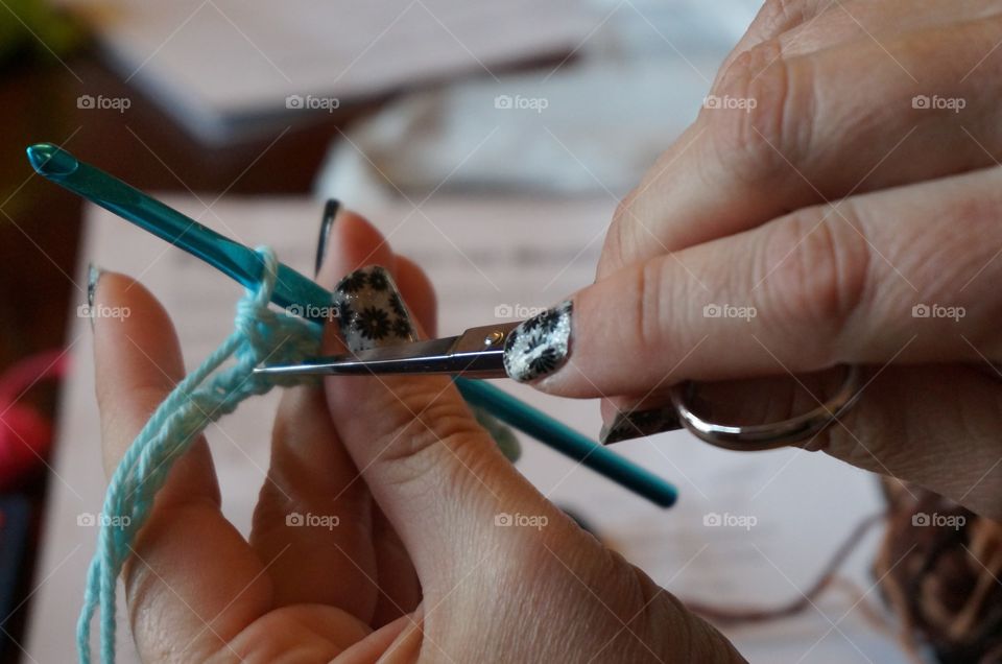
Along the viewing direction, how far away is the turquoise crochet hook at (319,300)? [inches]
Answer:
8 inches
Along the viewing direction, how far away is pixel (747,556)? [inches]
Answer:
11 inches
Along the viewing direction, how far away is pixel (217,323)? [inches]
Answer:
12 inches
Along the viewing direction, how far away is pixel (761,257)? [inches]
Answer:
6 inches
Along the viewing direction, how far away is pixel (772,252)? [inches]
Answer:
6 inches
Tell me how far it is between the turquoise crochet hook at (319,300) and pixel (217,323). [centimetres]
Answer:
11 centimetres
